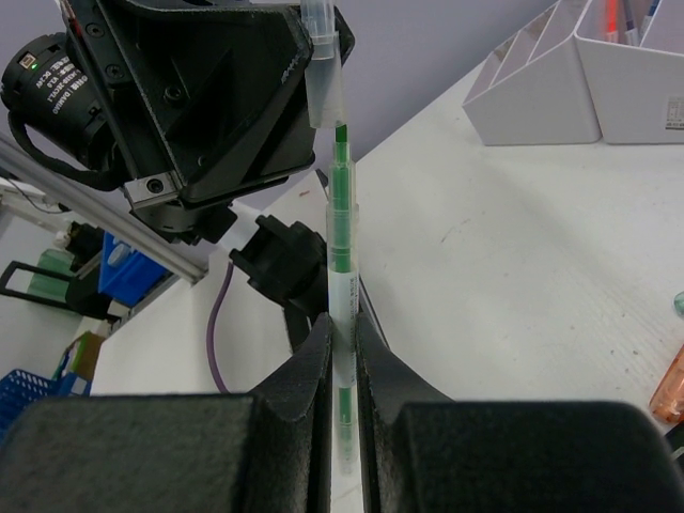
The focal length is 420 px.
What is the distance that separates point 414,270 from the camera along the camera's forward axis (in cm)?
50.4

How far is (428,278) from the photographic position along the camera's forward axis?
1.594 ft

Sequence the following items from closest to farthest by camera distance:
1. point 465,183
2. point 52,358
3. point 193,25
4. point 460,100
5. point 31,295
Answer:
1. point 193,25
2. point 465,183
3. point 460,100
4. point 31,295
5. point 52,358

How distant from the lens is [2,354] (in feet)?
7.281

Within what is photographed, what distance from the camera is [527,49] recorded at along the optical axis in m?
0.469

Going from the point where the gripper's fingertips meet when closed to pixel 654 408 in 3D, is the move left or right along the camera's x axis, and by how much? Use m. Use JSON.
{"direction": "right", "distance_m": 0.216}

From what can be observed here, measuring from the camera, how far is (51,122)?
0.729 ft

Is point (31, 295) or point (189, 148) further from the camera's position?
point (31, 295)

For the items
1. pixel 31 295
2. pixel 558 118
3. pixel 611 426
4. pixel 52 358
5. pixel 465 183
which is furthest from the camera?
pixel 52 358

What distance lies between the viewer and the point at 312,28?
0.104 meters

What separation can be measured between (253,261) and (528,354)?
0.284 meters

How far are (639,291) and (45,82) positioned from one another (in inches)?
17.22

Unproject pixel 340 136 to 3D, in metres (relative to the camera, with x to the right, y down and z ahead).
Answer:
(-0.003, -0.036, 0.121)

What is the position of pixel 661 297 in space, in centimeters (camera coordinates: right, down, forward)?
(25.1, 2.8, 33.5)

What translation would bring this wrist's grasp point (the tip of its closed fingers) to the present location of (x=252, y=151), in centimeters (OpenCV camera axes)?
(-3.2, -5.7, -0.4)

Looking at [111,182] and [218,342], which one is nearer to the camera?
[111,182]

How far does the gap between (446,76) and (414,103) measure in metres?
0.066

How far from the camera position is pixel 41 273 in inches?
71.78

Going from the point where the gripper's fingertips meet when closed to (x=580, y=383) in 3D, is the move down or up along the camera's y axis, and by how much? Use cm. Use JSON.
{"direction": "down", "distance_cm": 7.9}

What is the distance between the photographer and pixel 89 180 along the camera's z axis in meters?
0.225

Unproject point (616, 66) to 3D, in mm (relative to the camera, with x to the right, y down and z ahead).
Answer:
(228, -169, 357)

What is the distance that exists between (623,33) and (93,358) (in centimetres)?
259.3

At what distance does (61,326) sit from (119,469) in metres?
3.072

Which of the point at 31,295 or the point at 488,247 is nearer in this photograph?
the point at 488,247

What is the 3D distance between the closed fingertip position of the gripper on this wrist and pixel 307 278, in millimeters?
314

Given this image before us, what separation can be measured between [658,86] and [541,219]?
0.490 feet

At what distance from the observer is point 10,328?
230.8 centimetres
